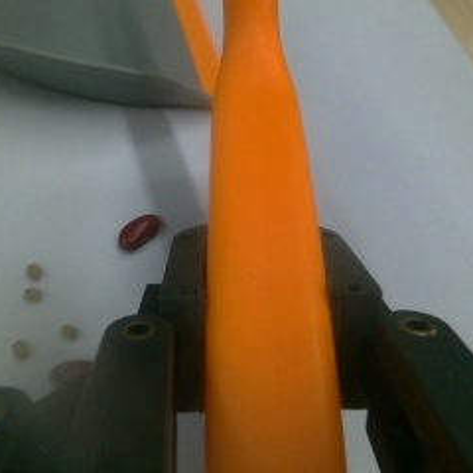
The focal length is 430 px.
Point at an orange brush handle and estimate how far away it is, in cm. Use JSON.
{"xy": [272, 414], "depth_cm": 6.6}
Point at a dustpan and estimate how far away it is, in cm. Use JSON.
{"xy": [123, 52], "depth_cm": 19.1}
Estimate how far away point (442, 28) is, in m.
0.262
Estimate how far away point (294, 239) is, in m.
0.081
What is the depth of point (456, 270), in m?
0.171
